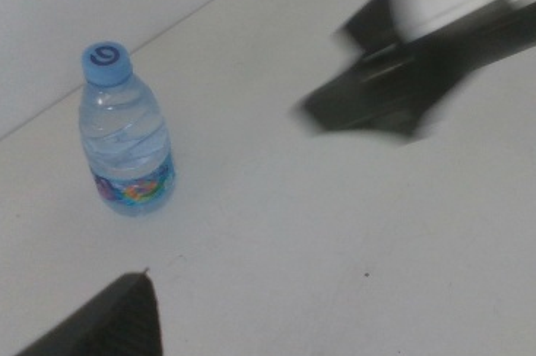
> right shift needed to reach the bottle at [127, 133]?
no
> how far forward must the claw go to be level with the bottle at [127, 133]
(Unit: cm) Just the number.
36.0
